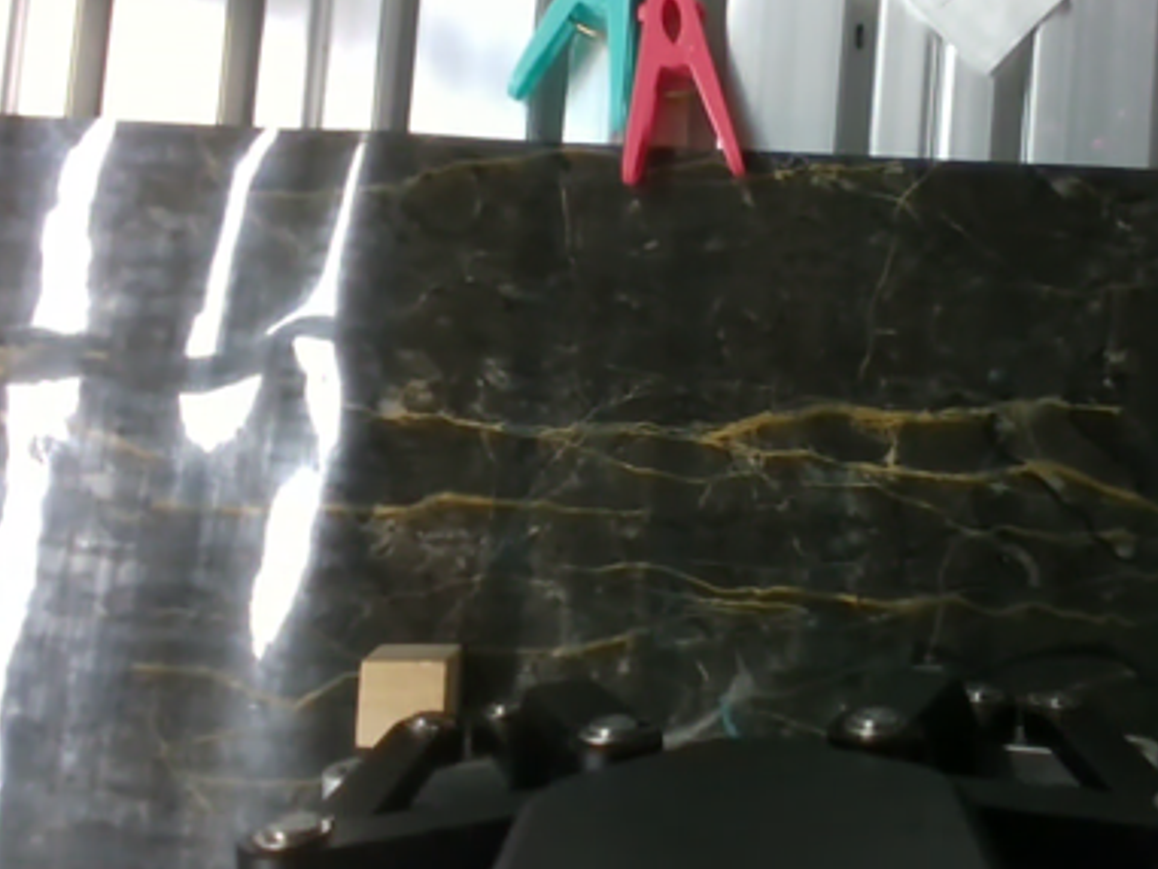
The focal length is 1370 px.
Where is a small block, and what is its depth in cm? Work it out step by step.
Location: (411, 673)
Opposite edges: (360, 697), (454, 697)
Size in the image = 454 - 360 = 94 px
Physical size: about 2.3 cm
Depth = focal length * physical size / size in the image = 1370 * 2.3 / 94 = 33.5 cm
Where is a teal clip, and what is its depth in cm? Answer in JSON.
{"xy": [594, 4], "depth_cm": 34.1}
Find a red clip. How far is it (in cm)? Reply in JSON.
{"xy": [676, 56], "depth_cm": 33.8}
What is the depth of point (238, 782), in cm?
34.2
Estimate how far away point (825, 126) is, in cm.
35.0
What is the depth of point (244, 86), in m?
0.355
